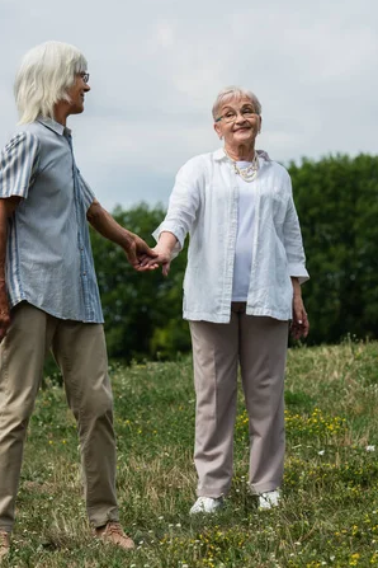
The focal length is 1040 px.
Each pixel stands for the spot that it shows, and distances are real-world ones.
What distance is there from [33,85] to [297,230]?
1991 mm

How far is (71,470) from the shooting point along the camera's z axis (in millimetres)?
8280

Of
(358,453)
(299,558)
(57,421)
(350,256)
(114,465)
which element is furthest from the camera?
(350,256)

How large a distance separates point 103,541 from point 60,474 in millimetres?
2645

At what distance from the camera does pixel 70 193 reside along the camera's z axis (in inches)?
219

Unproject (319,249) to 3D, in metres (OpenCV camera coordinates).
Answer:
(5.08, -1.34, 40.67)

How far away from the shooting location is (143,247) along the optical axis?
6.32 meters

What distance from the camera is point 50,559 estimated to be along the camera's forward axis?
507 cm

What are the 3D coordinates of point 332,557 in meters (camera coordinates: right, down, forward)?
(0.65, 1.24, 4.74)

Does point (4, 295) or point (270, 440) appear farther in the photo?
point (270, 440)

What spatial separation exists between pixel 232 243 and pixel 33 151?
1466mm

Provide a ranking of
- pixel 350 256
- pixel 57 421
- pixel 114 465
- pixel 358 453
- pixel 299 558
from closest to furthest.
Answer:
pixel 299 558 < pixel 114 465 < pixel 358 453 < pixel 57 421 < pixel 350 256

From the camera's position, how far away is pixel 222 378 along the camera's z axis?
20.9ft

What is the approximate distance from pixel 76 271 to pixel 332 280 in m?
35.3

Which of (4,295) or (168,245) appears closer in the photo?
(4,295)

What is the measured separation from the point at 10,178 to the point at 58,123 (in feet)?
1.57

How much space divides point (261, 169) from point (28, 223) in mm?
1707

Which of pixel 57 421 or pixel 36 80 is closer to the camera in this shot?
pixel 36 80

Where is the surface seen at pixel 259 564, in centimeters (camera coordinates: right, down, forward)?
(32, 129, 481)

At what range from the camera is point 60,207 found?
5501 millimetres

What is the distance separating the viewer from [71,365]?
557 cm

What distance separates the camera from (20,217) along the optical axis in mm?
5398

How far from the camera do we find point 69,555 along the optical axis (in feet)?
17.6
